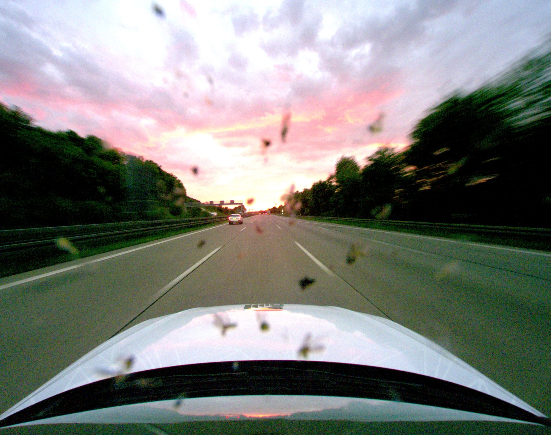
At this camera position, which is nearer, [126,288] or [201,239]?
[126,288]

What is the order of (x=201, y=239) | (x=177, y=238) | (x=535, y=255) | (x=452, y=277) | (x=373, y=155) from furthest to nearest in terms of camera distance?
1. (x=373, y=155)
2. (x=177, y=238)
3. (x=201, y=239)
4. (x=535, y=255)
5. (x=452, y=277)

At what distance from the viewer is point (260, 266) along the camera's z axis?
23.3 ft

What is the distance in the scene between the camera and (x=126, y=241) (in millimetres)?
12309

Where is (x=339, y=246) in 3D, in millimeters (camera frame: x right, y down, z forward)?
(2821, 1251, 11175)

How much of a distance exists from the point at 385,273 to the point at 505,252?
5929mm

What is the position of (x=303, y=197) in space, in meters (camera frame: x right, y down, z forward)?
(8.50, -6.33, 78.40)

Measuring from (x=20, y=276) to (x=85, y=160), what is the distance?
57.8 m

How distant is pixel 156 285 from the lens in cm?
523

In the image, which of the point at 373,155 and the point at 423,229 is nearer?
the point at 423,229

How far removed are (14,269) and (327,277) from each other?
8.64 metres

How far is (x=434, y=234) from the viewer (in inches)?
598

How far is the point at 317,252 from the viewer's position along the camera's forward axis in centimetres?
967

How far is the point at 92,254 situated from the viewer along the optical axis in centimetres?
934

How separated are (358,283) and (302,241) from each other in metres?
7.83

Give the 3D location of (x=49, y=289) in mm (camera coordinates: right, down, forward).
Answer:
(-4876, 1526, 5047)

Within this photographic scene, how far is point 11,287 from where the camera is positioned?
5158 millimetres

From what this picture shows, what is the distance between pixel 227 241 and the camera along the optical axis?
1341cm

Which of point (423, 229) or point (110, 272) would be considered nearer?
point (110, 272)

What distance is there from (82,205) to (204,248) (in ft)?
148

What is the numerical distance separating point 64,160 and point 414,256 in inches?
2306

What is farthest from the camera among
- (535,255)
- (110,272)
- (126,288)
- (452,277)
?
(535,255)

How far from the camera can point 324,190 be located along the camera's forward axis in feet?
209
